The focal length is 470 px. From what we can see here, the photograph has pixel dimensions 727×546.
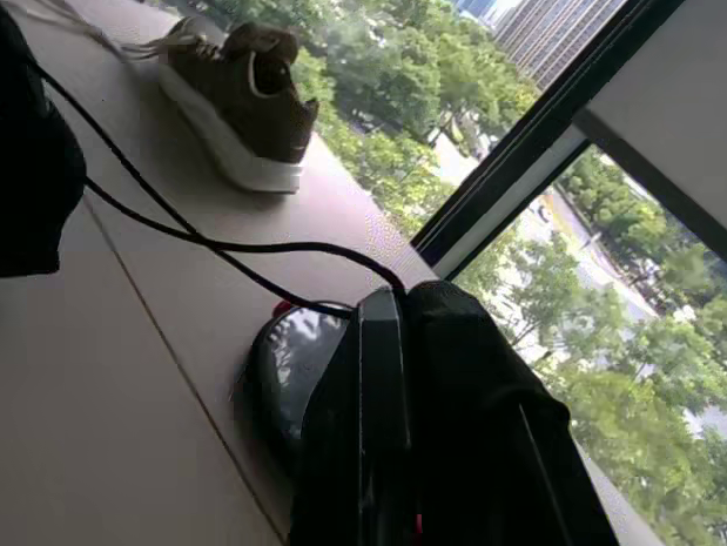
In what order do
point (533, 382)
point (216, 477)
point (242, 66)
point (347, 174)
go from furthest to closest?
1. point (347, 174)
2. point (242, 66)
3. point (216, 477)
4. point (533, 382)

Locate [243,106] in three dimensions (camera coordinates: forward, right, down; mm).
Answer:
(444, -115, -161)

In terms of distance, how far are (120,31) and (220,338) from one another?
415 mm

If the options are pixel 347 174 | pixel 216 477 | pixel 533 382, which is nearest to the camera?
pixel 533 382

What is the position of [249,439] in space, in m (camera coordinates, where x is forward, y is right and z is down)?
(0.268, -0.066, 0.097)

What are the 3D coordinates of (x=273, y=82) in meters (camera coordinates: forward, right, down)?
(0.443, -0.087, -0.184)

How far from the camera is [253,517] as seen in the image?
23.9cm

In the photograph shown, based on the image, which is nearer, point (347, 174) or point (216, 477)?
point (216, 477)

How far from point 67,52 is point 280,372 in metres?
0.390

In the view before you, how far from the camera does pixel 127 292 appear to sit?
0.289m

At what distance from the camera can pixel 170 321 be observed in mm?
294

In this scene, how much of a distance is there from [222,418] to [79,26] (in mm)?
451

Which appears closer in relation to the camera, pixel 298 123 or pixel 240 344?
pixel 240 344

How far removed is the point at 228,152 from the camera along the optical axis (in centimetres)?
44.3

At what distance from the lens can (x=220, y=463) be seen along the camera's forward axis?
0.250 m

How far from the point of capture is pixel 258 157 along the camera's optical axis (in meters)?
0.453

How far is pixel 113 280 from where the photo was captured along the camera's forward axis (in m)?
0.289

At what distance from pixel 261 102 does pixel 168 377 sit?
280 millimetres

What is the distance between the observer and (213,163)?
0.445m

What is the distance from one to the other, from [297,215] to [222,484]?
0.289 meters

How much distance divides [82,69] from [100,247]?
23.9 cm

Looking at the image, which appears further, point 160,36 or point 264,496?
point 160,36

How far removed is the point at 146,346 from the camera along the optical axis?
10.76 inches
